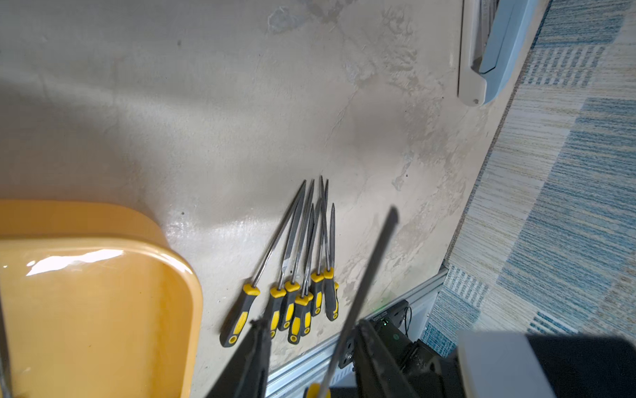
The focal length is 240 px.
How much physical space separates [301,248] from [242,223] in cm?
7.8

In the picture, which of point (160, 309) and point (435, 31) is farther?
point (435, 31)

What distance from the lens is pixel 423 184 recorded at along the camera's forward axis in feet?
1.321

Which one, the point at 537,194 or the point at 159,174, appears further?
the point at 537,194

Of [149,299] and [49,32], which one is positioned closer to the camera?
[49,32]

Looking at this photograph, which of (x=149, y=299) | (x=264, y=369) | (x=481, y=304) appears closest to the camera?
(x=264, y=369)

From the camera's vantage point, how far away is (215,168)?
17.9 cm

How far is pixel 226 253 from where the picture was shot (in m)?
0.212

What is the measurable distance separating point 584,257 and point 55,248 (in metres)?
0.768

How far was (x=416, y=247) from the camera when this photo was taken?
0.488 m

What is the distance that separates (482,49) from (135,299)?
1.490ft

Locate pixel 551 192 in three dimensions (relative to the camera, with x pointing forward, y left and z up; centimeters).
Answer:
(51.9, -50.9, 1.4)

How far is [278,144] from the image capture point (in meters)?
0.205

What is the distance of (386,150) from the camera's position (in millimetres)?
305

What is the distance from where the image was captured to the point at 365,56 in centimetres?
23.1

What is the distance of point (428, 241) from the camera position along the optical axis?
52.1cm

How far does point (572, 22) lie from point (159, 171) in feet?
2.529

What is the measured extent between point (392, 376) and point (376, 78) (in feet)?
0.821

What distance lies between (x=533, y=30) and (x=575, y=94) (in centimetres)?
15.3

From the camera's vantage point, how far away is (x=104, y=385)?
18.0cm

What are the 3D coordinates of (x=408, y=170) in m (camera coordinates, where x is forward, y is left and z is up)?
(0.356, -0.135, 0.040)

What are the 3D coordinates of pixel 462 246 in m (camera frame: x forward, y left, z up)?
(0.644, -0.391, -0.120)

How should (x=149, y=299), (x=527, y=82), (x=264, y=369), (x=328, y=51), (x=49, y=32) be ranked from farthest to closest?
(x=527, y=82), (x=328, y=51), (x=149, y=299), (x=49, y=32), (x=264, y=369)
